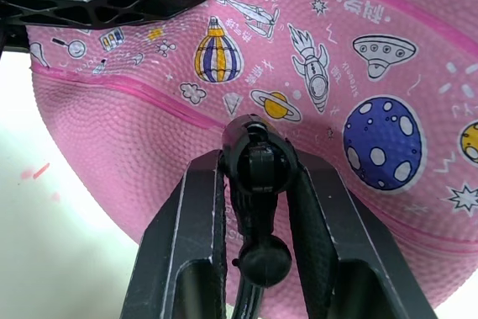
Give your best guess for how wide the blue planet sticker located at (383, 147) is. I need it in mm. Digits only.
22
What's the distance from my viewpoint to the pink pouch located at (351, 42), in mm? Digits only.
93
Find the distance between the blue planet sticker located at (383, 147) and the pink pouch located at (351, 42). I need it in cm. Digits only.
3.1
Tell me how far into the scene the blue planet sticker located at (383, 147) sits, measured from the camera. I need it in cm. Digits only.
9.1
